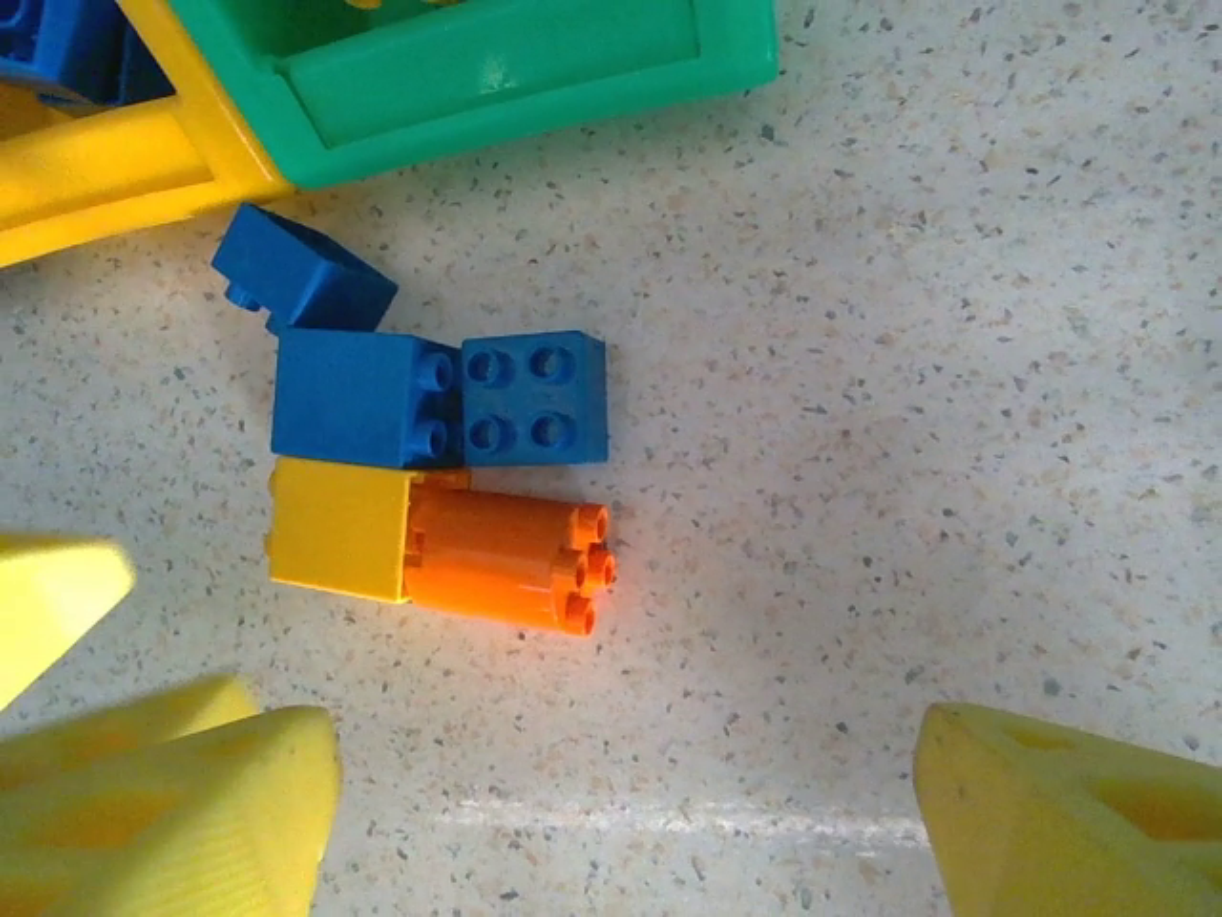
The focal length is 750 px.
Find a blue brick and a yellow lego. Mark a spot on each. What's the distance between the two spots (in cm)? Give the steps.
Blue brick: pixel (531, 386), depth ≈ 18.0 cm
Yellow lego: pixel (337, 539), depth ≈ 18.1 cm
Offset in the image plane ≈ 6.0 cm
Depth offset = 18.1 − 18.0 = 0.1 cm
Total distance = √(offset in the image plane² + depth offset²) = √(6.0² + 0.1²) = 6.0 cm
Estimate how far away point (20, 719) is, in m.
0.26
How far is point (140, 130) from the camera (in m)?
0.18
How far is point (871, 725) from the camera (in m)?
0.18
